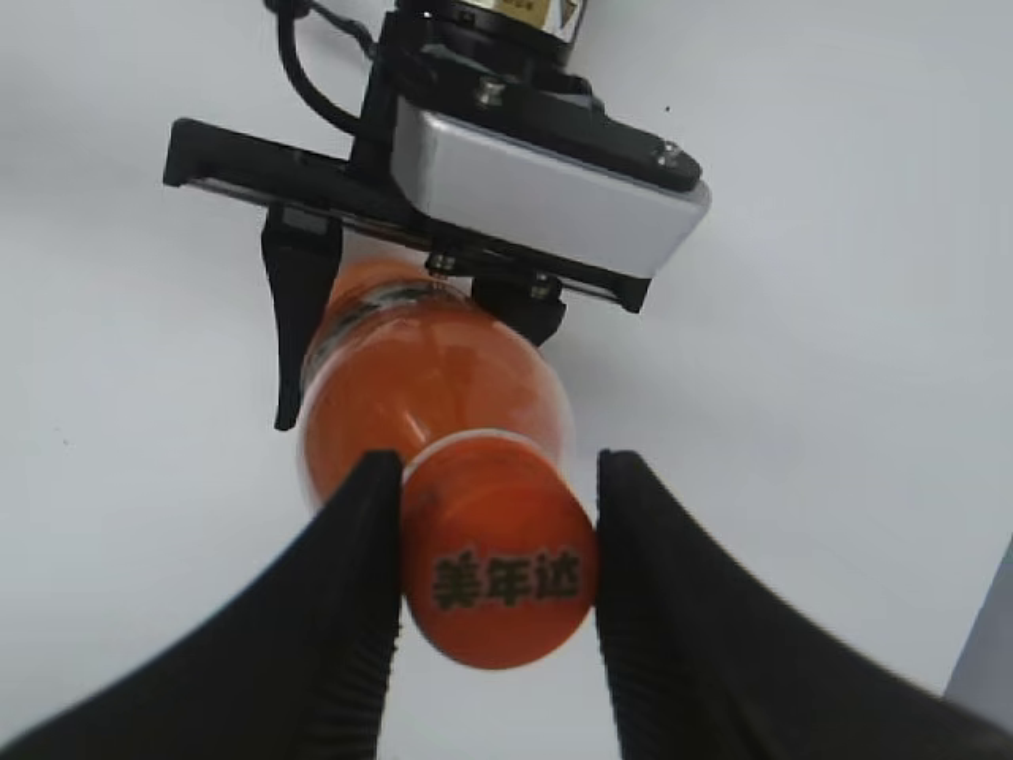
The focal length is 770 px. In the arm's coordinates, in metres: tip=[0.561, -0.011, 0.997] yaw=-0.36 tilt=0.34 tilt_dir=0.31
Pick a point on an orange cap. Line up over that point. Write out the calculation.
Orange cap: at (497, 537)
Where the gripper would land: (502, 515)
Offset right in the picture ≈ -0.004 m
Offset up in the picture ≈ 0.002 m
Picture right, in the arm's axes = (cos(yaw), sin(yaw)) = (cos(-0.36), sin(-0.36)) = (0.936, -0.352)
Picture up, in the arm's axes = (-sin(yaw), cos(yaw)) = (0.352, 0.936)
Move = offset right × picture right + offset up × picture up = -0.004 × (0.936, -0.352) + 0.002 × (0.352, 0.936) = (-0.003, 0.003) m
New position = tip + move = (0.561, -0.011) + (-0.003, 0.003) = (0.558, -0.008) m
Distance to move = √((-0.003)² + 0.003²) = 0.004 m
Lined up before moving (within 0.02 m)? 0.004 < 0.02, so yes
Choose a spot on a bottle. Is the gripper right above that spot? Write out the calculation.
Bottle: at (413, 372)
Where the gripper would land: (502, 515)
Offset right in the picture ≈ -0.006 m
Offset up in the picture ≈ 0.014 m
Picture right, in the arm's axes = (cos(yaw), sin(yaw)) = (cos(-0.36), sin(-0.36)) = (0.936, -0.352)
Picture up, in the arm's axes = (-sin(yaw), cos(yaw)) = (0.352, 0.936)
Move = offset right × picture right + offset up × picture up = -0.006 × (0.936, -0.352) + 0.014 × (0.352, 0.936) = (-0.001, 0.015) m
New position = tip + move = (0.561, -0.011) + (-0.001, 0.015) = (0.560, 0.004) m
Distance to move = √((-0.001)² + 0.015²) = 0.015 m
Lined up (within 0.02 m)? 0.015 < 0.02, so yes
